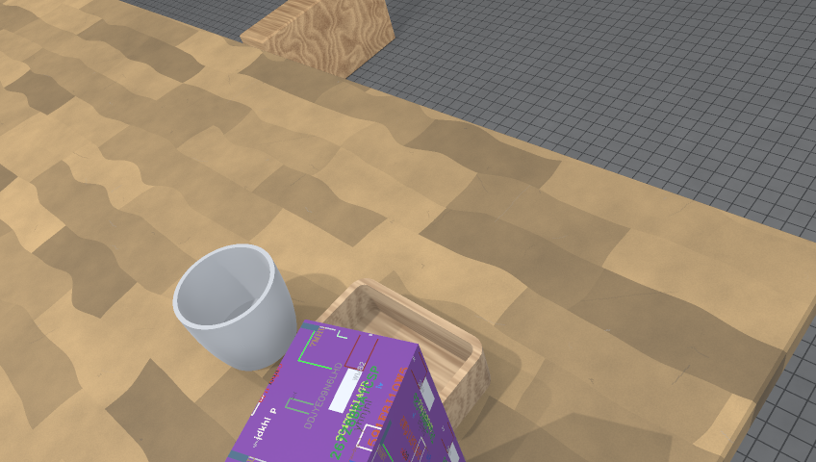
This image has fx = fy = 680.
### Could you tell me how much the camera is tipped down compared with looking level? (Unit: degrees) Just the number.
45

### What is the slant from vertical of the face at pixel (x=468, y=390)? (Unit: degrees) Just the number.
0

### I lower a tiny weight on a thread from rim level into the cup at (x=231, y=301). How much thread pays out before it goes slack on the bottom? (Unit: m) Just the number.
0.049

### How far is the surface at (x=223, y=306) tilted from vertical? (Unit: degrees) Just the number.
10

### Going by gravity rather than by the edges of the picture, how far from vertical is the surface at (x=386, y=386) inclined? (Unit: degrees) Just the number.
90

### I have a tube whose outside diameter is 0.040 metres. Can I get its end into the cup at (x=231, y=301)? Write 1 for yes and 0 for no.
1

